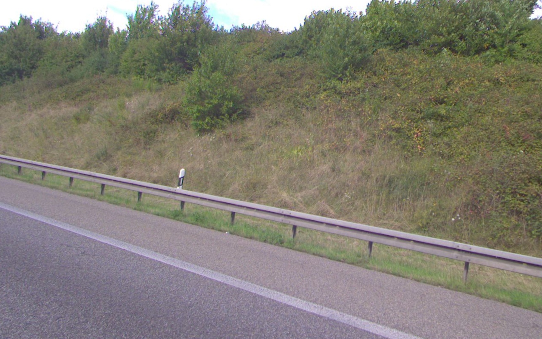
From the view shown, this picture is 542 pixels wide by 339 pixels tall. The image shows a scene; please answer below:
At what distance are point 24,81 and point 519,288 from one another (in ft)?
153

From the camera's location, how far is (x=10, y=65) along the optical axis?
47.9 meters

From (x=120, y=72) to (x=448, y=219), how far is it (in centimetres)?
3662

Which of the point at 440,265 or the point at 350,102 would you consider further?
the point at 350,102

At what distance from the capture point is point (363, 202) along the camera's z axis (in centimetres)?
1308

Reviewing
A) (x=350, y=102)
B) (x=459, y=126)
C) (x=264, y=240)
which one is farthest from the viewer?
(x=350, y=102)

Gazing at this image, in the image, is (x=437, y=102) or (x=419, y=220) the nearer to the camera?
(x=419, y=220)

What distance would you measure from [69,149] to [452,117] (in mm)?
20504

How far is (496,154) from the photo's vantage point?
13.2 metres

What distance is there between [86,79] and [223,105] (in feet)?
79.1

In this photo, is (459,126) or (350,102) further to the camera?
(350,102)

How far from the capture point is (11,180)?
16.0 meters

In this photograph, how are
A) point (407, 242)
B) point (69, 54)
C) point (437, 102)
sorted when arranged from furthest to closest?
point (69, 54) → point (437, 102) → point (407, 242)

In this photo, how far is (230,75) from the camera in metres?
23.1

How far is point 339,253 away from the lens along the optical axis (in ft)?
29.5

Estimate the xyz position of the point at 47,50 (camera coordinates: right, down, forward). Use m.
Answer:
(-23.77, -12.24, 48.47)

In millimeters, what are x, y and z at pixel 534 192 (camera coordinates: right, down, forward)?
(6912, 568, 10300)

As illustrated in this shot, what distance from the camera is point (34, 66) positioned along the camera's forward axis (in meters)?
49.7

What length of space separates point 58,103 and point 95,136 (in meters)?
11.5

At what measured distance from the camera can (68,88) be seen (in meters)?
37.9

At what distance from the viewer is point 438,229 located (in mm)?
11255

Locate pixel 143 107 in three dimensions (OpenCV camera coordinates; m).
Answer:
(-8.60, -4.07, 30.13)

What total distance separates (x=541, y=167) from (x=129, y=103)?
90.2 ft
